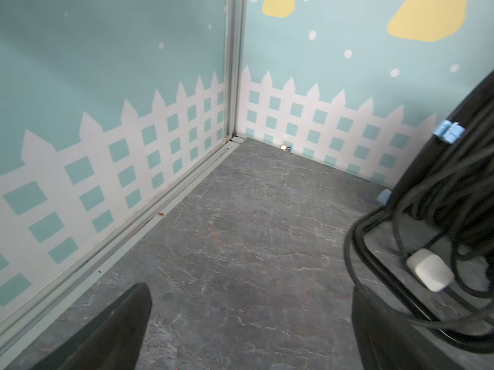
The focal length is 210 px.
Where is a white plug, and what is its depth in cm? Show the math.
Location: (428, 267)
Opposite edges: (419, 279), (441, 259)
Apparent span = sqrt((441 - 419)**2 + (279 - 259)**2) = 30 px
Physical span ~ 3.9 cm
Depth = focal length * physical span / apparent span = 210 * 3.9 / 30 = 27.3 cm
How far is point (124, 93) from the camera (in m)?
0.297
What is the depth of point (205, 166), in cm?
50.9
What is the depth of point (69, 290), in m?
0.273
